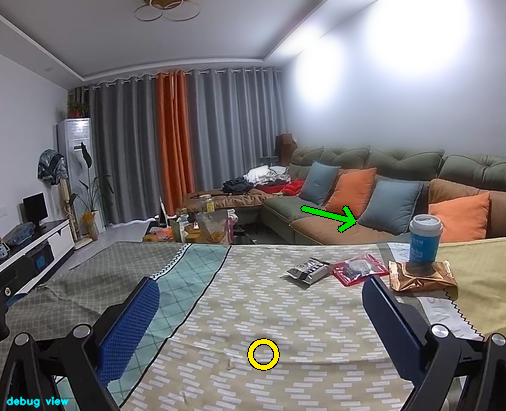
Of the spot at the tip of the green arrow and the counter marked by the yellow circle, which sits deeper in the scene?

the spot at the tip of the green arrow

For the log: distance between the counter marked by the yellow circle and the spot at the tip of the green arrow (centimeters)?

approximately 154 centimeters

